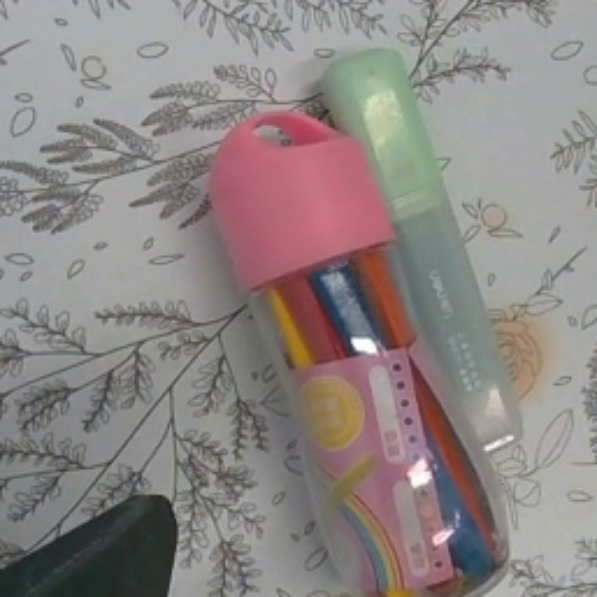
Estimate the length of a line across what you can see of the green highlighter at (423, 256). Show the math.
Physical size ≈ 11.6 cm
Opposite edges: (355, 54), (488, 449)
Size in pixels = sqrt((488 - 355)^2 + (449 - 54)^2) = 417 px
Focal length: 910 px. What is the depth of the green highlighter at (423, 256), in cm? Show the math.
Depth = focal length * physical size / size in pixels = 910 * 11.6 / 417 = 25.3 cm
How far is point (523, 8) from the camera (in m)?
0.274
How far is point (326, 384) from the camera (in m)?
0.229
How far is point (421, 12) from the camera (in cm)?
26.6
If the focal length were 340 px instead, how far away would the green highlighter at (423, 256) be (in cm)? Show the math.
Depth = focal length * physical size / size in pixels = 340 * 11.6 / 417 = 9.5 cm
